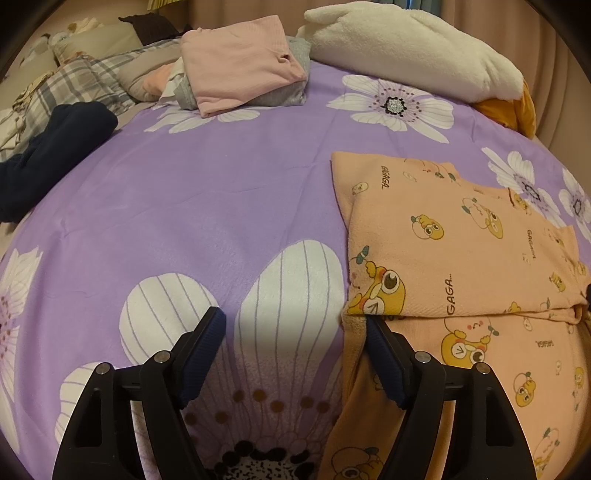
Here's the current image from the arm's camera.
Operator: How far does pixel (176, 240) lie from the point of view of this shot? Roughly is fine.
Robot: ~14cm
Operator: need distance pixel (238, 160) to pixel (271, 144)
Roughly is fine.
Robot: ~5cm
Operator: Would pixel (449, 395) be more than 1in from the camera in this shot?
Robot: yep
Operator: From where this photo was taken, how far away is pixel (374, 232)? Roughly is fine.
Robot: ~12cm
